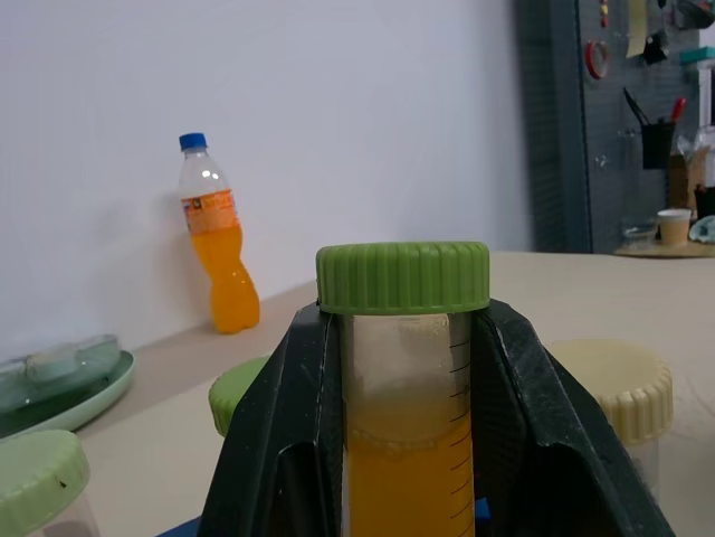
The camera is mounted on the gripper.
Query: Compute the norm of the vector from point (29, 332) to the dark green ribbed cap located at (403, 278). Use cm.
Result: ~57.3 centimetres.
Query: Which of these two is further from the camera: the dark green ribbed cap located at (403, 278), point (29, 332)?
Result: Point (29, 332).
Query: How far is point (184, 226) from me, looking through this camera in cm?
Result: ~60.4 centimetres.
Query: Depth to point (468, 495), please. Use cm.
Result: ~8.9 centimetres.
